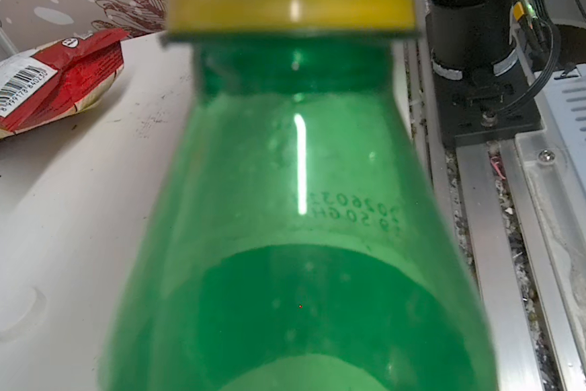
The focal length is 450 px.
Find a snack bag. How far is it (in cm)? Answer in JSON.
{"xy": [50, 81], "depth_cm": 45.1}
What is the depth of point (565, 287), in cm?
25.2
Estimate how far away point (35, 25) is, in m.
0.794
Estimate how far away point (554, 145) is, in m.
0.323
